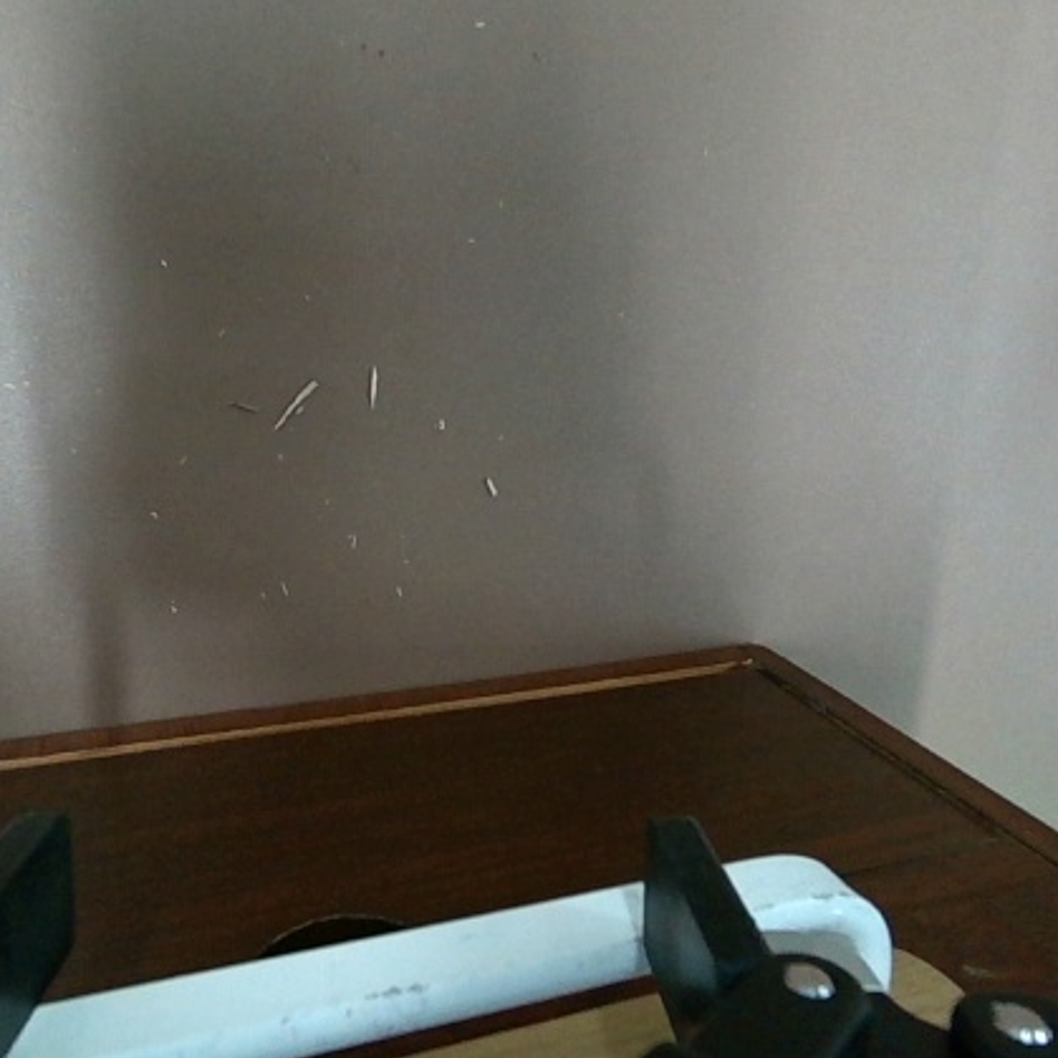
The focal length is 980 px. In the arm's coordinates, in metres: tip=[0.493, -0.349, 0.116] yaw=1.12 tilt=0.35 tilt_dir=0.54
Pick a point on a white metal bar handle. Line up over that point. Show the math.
White metal bar handle: at (367, 998)
Spot straight below the gripper: (363, 855)
Offset right in the image ≈ -0.007 m
Offset up in the image ≈ 0.002 m
Image right, in the arm's axes = (cos(yaw), sin(yaw)) = (cos(1.12), sin(1.12)) = (0.436, 0.900)
Image up, in the arm's axes = (-sin(yaw), cos(yaw)) = (-0.900, 0.436)
Move = offset right × image right + offset up × image up = -0.007 × (0.436, 0.900) + 0.002 × (-0.900, 0.436) = (-0.005, -0.005) m
Goal = tip + move = (0.493, -0.349) + (-0.005, -0.005) = (0.488, -0.354) m
Distance to move = √((-0.005)² + (-0.005)²) = 0.007 m
Lined up before moving (within 0.02 m)? 0.007 < 0.02, so yes
